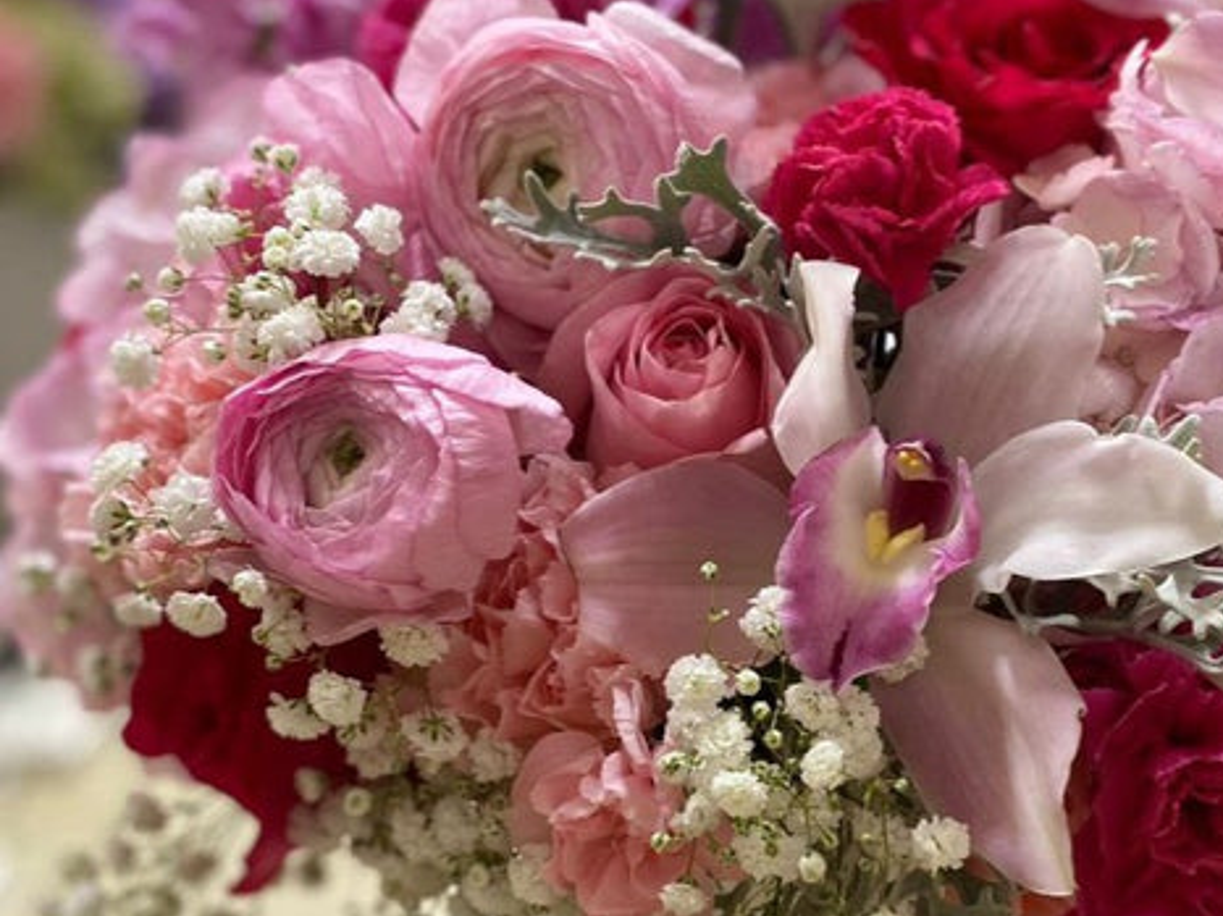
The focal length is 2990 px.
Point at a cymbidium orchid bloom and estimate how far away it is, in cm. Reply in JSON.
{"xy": [922, 531], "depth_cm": 47.1}
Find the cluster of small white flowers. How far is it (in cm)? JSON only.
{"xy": [765, 893], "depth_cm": 49.2}
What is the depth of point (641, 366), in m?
0.49
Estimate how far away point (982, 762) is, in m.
0.48
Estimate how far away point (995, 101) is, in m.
0.53
